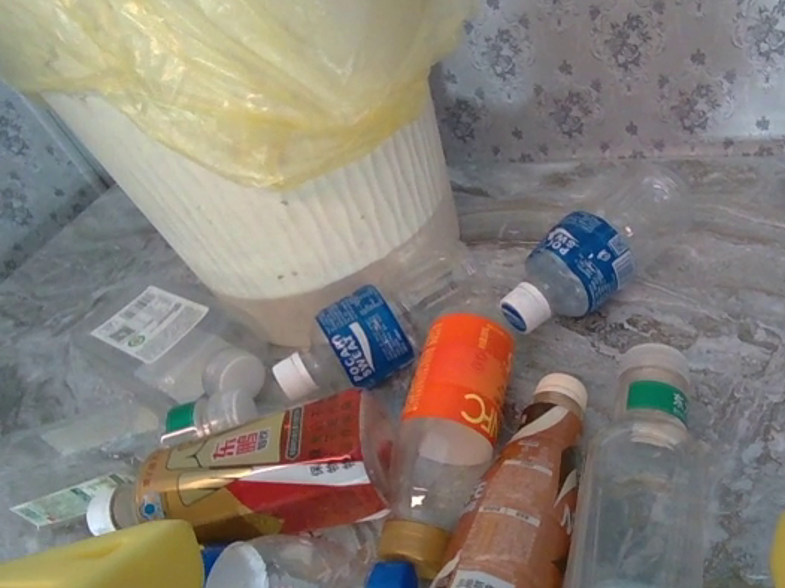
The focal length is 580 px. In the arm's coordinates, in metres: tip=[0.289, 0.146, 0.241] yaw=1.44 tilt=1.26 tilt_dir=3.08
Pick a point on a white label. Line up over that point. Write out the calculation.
White label: at (151, 324)
Spot straight below the gripper: below the image
Error right in the image ≈ -0.298 m
Error up in the image ≈ 0.287 m
Image right, in the arm's axes = (cos(yaw), sin(yaw)) = (cos(1.44), sin(1.44)) = (0.130, 0.991)
Image up, in the arm's axes = (-sin(yaw), cos(yaw)) = (-0.991, 0.130)
Move = error right · image right + error up · image up = -0.298 · (0.130, 0.991) + 0.287 · (-0.991, 0.130) = (-0.323, -0.258) m
Target = tip + move = (0.289, 0.146) + (-0.323, -0.258) = (-0.034, -0.112) m
Length of the move = √((-0.323)² + (-0.258)²) = 0.413 m
Already lined up (within 0.02 m)? 0.413 ≥ 0.02, so no
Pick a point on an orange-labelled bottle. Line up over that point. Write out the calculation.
Orange-labelled bottle: at (455, 403)
Spot straight below the gripper: below the image
Error right in the image ≈ -0.051 m
Error up in the image ≈ 0.164 m
Image right, in the arm's axes = (cos(yaw), sin(yaw)) = (cos(1.44), sin(1.44)) = (0.130, 0.991)
Image up, in the arm's axes = (-sin(yaw), cos(yaw)) = (-0.991, 0.130)
Move = error right · image right + error up · image up = -0.051 · (0.130, 0.991) + 0.164 · (-0.991, 0.130) = (-0.169, -0.029) m
Target = tip + move = (0.289, 0.146) + (-0.169, -0.029) = (0.120, 0.117) m
Length of the move = √((-0.169)² + (-0.029)²) = 0.171 m
Already lined up (within 0.02 m)? 0.171 ≥ 0.02, so no
